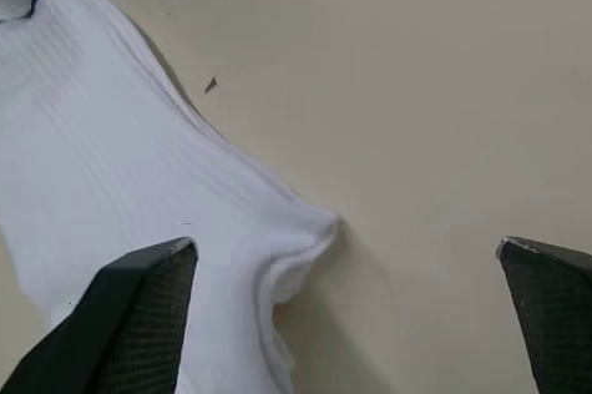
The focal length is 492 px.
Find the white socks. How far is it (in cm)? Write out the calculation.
Pixel: (123, 192)
Edges: (25, 295), (203, 117)
Apparent size = √((203 - 25)² + (295 - 117)²) = 252 px
Real size ≈ 9.0 cm
Depth = focal length × real size / apparent size = 492 × 9.0 / 252 = 17.6 cm
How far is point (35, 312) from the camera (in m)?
0.170
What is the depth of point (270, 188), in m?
0.166
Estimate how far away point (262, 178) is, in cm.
16.9
